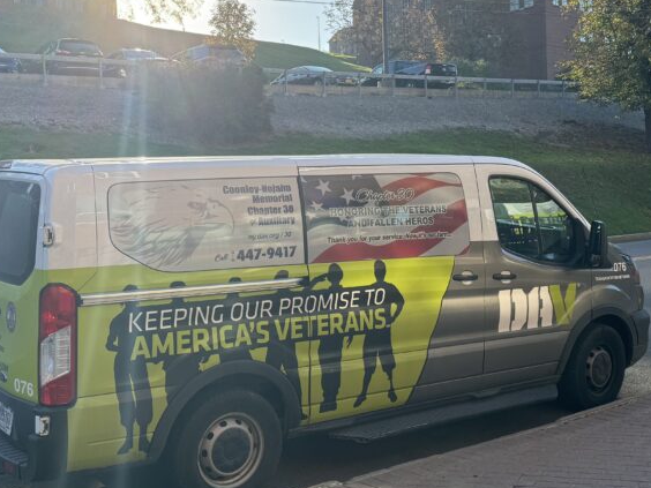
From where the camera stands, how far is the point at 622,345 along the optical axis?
23.0 feet

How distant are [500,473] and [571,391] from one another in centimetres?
182

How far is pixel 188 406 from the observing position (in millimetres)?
4685

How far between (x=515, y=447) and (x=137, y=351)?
8.97ft

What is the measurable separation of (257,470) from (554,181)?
22.5m

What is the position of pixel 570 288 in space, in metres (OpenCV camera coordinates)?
(1.91, 0.35, 6.50)

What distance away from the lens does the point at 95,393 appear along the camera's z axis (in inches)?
170

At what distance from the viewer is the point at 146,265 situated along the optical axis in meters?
4.47

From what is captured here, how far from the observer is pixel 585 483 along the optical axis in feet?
16.1

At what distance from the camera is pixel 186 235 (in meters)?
4.63

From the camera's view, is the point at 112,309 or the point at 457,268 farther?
the point at 457,268

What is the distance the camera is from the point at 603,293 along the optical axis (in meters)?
6.70

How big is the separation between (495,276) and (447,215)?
2.09 ft

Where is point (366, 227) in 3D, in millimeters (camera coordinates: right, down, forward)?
(264, -106, 5335)

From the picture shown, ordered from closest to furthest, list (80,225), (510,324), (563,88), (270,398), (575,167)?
(80,225)
(270,398)
(510,324)
(575,167)
(563,88)

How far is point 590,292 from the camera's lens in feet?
21.7

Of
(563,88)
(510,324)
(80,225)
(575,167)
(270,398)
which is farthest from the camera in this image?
(563,88)

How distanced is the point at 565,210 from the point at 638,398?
5.52 ft

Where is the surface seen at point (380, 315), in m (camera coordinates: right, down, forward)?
(0.35, 0.46, 5.37)

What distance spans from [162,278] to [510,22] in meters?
60.3

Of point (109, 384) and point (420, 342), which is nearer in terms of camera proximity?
point (109, 384)

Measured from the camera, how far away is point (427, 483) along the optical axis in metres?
4.97

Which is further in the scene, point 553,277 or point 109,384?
point 553,277
